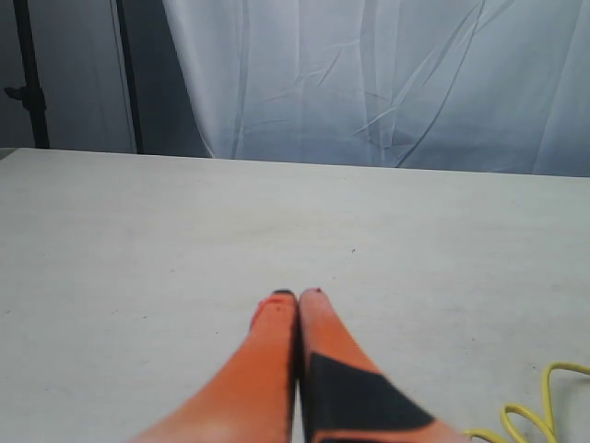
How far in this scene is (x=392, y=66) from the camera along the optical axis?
73.2cm

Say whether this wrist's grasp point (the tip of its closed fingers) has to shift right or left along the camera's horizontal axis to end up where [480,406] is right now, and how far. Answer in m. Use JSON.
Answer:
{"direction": "right", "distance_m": 0.132}

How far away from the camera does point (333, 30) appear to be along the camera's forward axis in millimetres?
711

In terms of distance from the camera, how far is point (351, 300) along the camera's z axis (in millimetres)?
425

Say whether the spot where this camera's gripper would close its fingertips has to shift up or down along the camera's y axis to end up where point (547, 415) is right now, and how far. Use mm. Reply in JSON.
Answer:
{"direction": "down", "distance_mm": 107}

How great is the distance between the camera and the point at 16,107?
0.940 metres

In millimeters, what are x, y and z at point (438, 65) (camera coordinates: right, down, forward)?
(229, -215, 725)

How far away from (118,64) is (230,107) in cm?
46.7

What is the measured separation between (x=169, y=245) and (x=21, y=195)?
0.767 ft

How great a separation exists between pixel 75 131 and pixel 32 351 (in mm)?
917

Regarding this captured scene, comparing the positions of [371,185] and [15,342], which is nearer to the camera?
[15,342]

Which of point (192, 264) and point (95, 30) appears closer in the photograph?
point (192, 264)

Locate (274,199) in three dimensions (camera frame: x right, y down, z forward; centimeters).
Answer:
(-2.6, -0.1, 59.8)

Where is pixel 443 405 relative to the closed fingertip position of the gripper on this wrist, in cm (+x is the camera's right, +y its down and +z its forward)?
(10.6, 11.4, 20.8)

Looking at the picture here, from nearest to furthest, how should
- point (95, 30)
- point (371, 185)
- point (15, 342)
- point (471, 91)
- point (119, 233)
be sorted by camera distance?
1. point (15, 342)
2. point (119, 233)
3. point (371, 185)
4. point (471, 91)
5. point (95, 30)

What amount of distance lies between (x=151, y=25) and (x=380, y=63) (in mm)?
565

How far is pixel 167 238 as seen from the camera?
0.505 meters

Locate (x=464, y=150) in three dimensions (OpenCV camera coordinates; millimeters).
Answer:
(296, -87, 793)

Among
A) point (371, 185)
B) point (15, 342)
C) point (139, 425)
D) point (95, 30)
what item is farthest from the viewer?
point (95, 30)

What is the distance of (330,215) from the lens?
1.860 ft

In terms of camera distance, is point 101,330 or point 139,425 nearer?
point 139,425

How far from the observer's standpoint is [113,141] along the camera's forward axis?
45.89 inches

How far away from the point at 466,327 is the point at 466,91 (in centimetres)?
46.5

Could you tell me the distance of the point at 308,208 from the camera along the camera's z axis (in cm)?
58.2

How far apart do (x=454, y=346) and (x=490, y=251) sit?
16.9 cm

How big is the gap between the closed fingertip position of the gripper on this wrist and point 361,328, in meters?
0.290

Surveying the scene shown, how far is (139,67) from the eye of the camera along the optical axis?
1.070 metres
